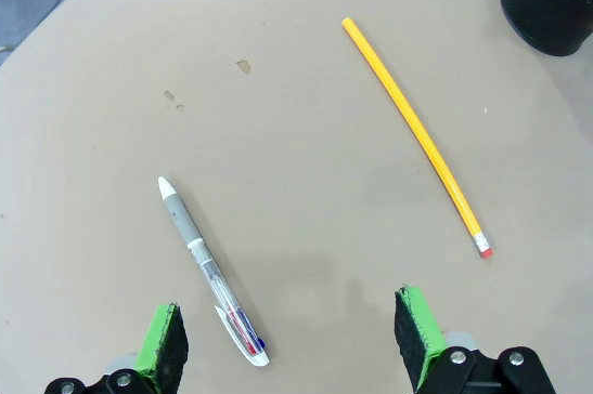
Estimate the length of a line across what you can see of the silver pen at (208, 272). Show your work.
True size ≈ 13.9 cm
Edges: (158, 185), (262, 366)
Size in the image = √((262 − 158)² + (366 − 185)²) = 209 px
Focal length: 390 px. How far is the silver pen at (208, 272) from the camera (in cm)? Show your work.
Distance = focal length × true size ÷ size in the image = 390 × 13.9 ÷ 209 = 25.9 cm
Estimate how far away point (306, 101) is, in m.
0.259
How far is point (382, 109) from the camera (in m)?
0.250
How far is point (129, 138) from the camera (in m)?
0.279
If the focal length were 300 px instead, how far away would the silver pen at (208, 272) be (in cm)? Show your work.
Distance = focal length × true size ÷ size in the image = 300 × 13.9 ÷ 209 = 20.0 cm
